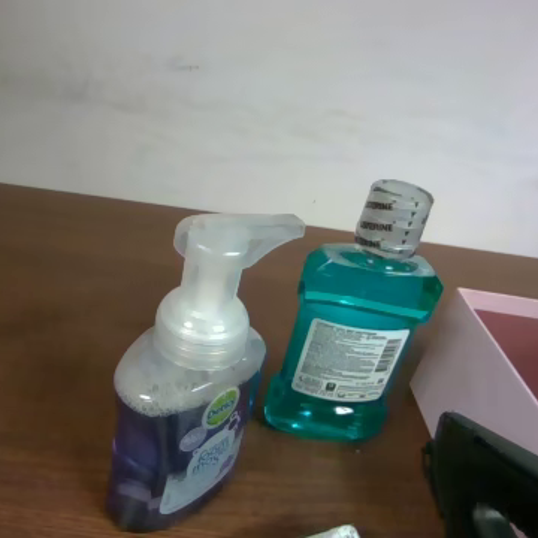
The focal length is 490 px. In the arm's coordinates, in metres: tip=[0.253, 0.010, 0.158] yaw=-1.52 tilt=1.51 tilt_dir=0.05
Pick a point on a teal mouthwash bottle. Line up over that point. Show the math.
Teal mouthwash bottle: pixel (356, 336)
Spot straight below the gripper: below the picture
Offset right in the picture: about 0.100 m
Offset up in the picture: about 0.153 m
Picture right, in the arm's axes = (cos(yaw), sin(yaw)) = (cos(-1.52), sin(-1.52)) = (0.051, -0.999)
Picture up, in the arm's axes = (-sin(yaw), cos(yaw)) = (0.999, 0.051)
Move = offset right * picture right + offset up * picture up = 0.100 * (0.051, -0.999) + 0.153 * (0.999, 0.051) = (0.158, -0.092) m
Goal = tip + move = (0.253, 0.010) + (0.158, -0.092) = (0.411, -0.082) m
Distance to move = sqrt(0.158^2 + (-0.092)^2) = 0.183 m
Lined up already (within 0.02 m)? 0.183 >= 0.02, so no
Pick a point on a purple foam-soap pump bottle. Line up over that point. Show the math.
Purple foam-soap pump bottle: pixel (187, 404)
Spot straight below the gripper: below the picture
Offset right in the picture: about 0.006 m
Offset up in the picture: about 0.084 m
Picture right, in the arm's axes = (cos(yaw), sin(yaw)) = (cos(-1.52), sin(-1.52)) = (0.051, -0.999)
Picture up, in the arm's axes = (-sin(yaw), cos(yaw)) = (0.999, 0.051)
Move = offset right * picture right + offset up * picture up = 0.006 * (0.051, -0.999) + 0.084 * (0.999, 0.051) = (0.084, -0.002) m
Goal = tip + move = (0.253, 0.010) + (0.084, -0.002) = (0.337, 0.008) m
Distance to move = sqrt(0.084^2 + (-0.002)^2) = 0.084 m
Lined up already (within 0.02 m)? 0.084 >= 0.02, so no
